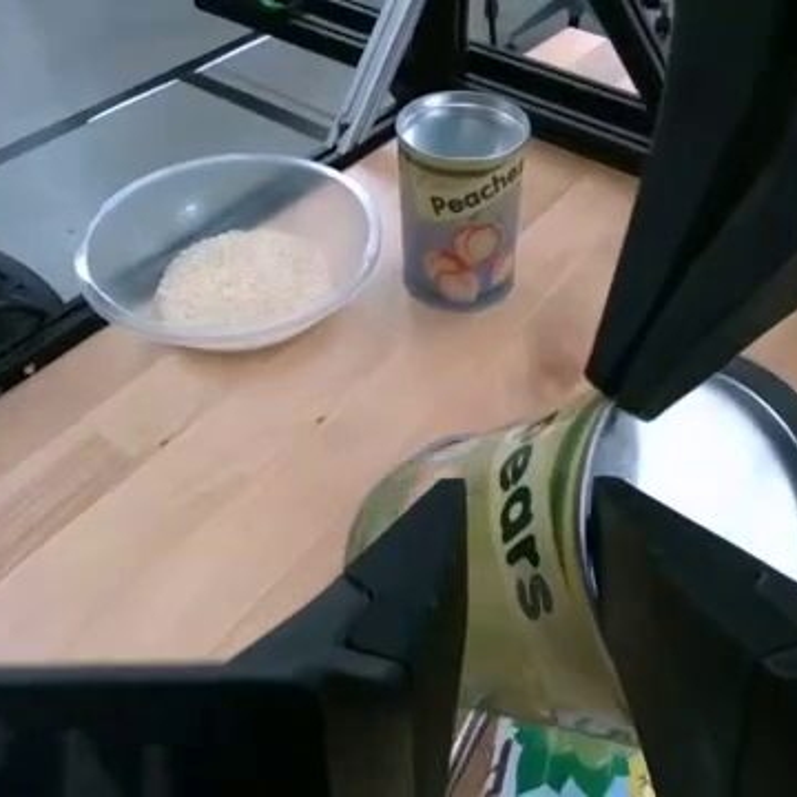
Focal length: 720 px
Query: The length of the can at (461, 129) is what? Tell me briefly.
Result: Maybe 11.5 cm.
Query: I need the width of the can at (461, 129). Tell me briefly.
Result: 6.1 cm wide.
